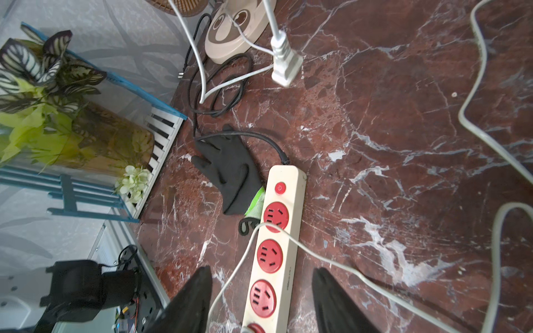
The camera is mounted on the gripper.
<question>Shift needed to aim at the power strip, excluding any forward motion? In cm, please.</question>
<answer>It needs 1cm right and 15cm down.</answer>
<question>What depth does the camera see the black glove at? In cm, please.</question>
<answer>It's 34cm away.</answer>
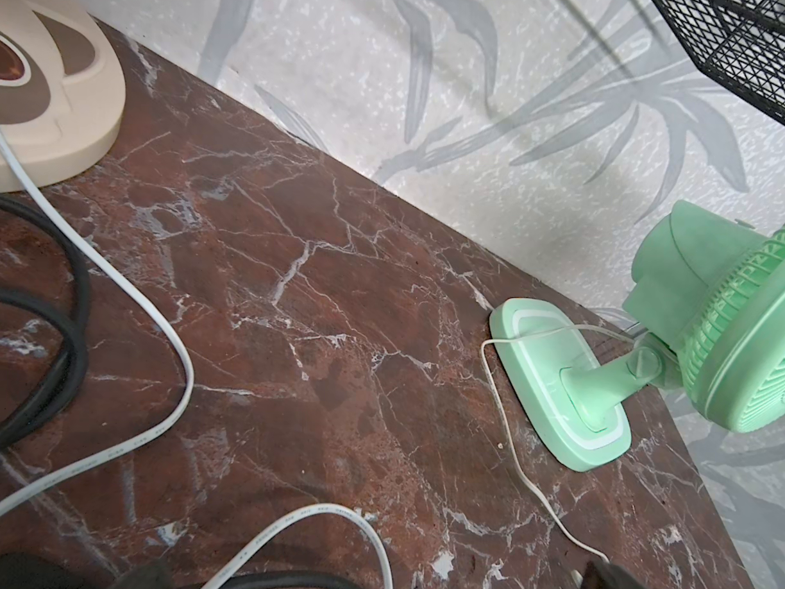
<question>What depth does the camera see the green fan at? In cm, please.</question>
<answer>It's 29cm away.</answer>
